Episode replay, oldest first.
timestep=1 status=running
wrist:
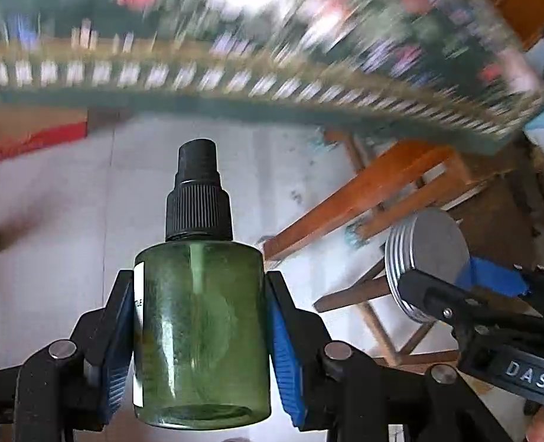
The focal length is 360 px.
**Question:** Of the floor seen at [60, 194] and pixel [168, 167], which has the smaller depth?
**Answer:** the floor seen at [60, 194]

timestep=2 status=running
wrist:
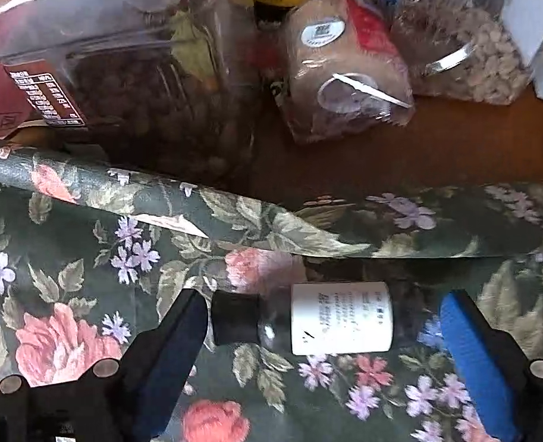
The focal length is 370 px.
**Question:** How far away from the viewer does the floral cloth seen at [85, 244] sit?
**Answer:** ~14.6 centimetres

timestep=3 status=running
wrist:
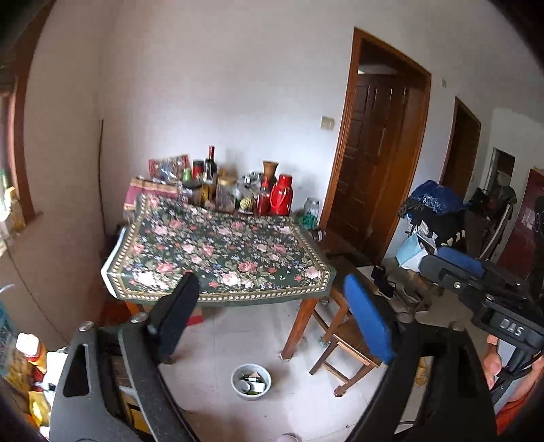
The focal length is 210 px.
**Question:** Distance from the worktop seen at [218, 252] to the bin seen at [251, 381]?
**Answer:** ~67.7 centimetres

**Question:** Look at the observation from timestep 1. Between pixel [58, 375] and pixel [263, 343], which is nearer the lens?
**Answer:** pixel [58, 375]

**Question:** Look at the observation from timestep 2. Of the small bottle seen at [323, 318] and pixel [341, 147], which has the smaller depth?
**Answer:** the small bottle seen at [323, 318]

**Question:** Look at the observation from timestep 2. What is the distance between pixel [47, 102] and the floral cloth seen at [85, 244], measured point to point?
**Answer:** ~6.5 centimetres

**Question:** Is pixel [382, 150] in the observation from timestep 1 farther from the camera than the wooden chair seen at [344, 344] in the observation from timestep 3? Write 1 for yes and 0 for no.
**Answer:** 1

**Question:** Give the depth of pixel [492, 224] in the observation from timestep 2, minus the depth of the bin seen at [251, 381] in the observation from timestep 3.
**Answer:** -65.9 centimetres

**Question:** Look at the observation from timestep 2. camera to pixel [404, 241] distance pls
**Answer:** ~11.2 centimetres

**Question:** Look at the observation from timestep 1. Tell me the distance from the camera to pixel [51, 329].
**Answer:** ~65.4 centimetres

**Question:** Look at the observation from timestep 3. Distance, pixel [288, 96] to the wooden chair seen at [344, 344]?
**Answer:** ~130.6 centimetres

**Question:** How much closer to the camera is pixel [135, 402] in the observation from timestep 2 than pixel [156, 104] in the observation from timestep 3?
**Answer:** 85.9 centimetres

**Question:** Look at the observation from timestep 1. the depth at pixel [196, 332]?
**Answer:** ~9.0 centimetres

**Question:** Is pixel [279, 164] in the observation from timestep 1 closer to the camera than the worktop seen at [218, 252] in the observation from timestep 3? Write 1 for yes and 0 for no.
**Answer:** 0

